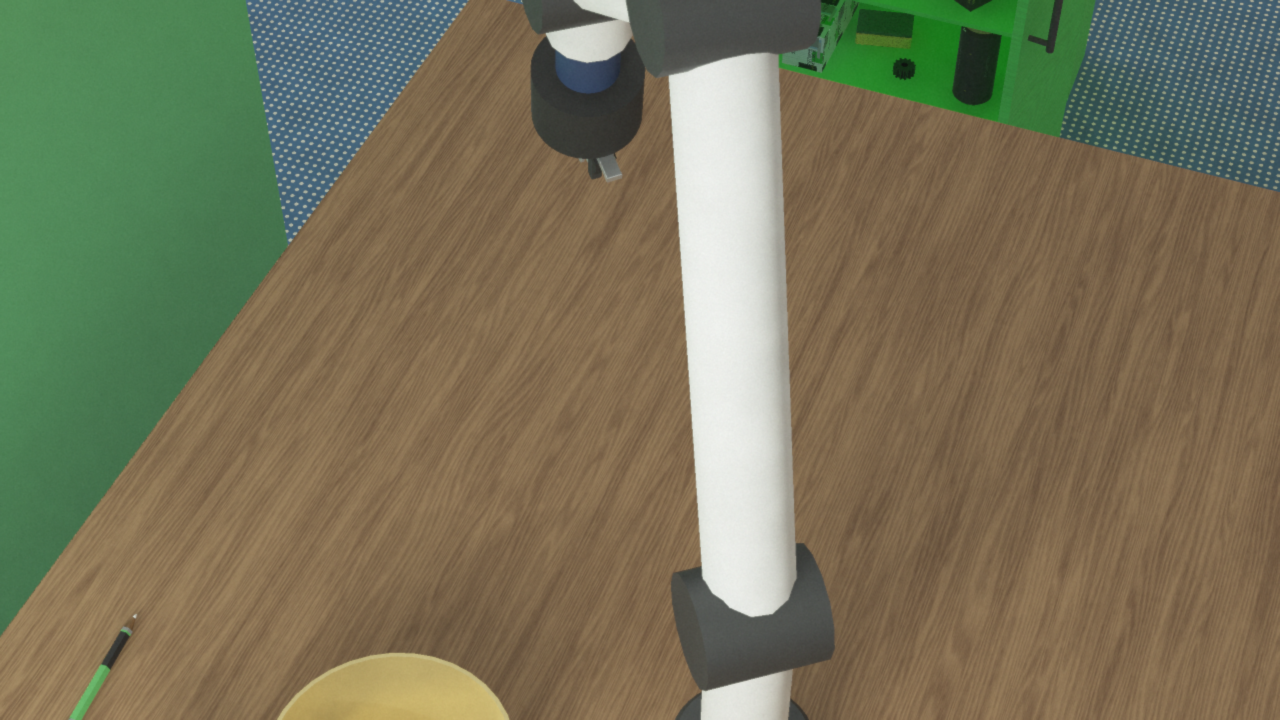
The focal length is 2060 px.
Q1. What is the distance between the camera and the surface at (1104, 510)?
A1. Approximately 165 centimeters.

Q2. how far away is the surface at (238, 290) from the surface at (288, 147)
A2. Approximately 67 centimeters.

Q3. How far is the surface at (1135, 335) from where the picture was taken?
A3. Approximately 178 centimeters.

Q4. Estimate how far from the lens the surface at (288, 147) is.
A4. Approximately 307 centimeters.

